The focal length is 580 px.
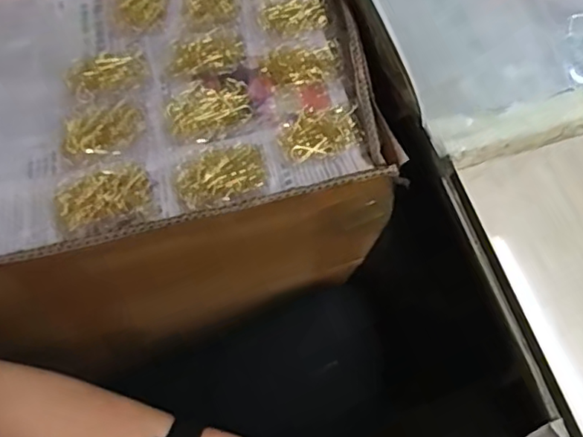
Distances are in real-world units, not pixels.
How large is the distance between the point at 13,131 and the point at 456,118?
366mm

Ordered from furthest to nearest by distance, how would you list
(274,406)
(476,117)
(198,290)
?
(274,406) > (198,290) > (476,117)

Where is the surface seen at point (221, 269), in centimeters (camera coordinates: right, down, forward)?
(-5.5, 4.3, 51.4)

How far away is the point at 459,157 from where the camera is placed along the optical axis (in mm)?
423

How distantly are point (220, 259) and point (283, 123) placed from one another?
12.5 centimetres

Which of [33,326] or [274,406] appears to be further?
[274,406]

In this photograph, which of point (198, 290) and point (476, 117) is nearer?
point (476, 117)

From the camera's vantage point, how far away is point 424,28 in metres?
0.483

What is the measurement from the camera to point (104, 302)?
51.0 centimetres

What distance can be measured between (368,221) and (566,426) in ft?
0.748

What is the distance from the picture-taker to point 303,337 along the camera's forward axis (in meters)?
0.651

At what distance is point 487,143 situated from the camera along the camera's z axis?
16.83 inches

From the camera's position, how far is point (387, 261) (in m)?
0.633

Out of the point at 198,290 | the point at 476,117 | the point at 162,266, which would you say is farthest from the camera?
the point at 198,290

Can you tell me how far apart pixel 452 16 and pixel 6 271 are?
401 mm

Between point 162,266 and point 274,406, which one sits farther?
point 274,406

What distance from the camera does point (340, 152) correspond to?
0.470 metres

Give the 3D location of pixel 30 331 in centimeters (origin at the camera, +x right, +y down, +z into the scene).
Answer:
(-20.6, 9.1, 51.3)

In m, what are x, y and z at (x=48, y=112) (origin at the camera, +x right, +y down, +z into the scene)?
(-0.198, -0.090, 0.521)

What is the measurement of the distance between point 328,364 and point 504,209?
325 millimetres

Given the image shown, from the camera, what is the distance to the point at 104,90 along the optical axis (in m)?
0.522

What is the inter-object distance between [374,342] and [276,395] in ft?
0.397

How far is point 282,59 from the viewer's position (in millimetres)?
522
